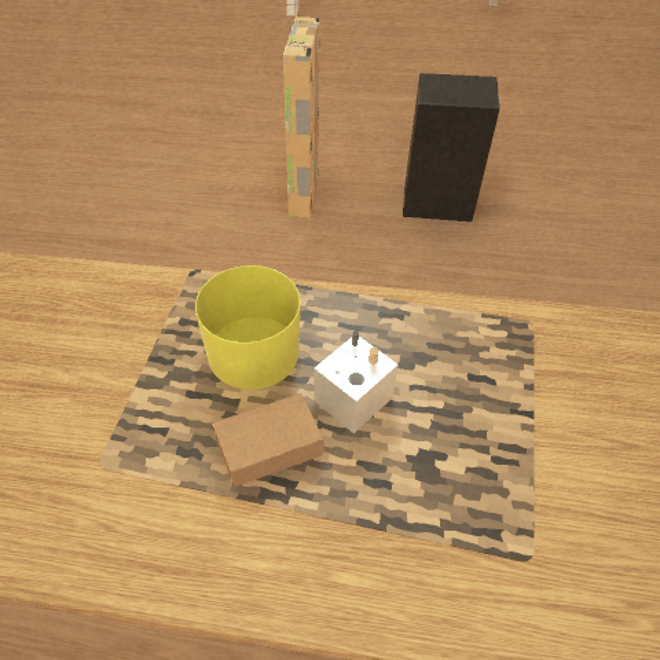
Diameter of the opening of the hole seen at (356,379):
2.2 cm
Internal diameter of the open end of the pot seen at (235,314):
14.1 cm
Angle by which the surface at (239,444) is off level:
0°
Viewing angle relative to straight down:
40°
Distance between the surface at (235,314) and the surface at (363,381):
25.2 cm
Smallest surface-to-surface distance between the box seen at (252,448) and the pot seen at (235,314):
5.2 cm
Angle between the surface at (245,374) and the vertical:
3°
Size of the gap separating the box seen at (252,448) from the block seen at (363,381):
2.3 cm
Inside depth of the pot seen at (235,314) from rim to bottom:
10.7 cm
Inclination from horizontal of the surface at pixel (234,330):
1°
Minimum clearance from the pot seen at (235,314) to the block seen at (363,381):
5.5 cm
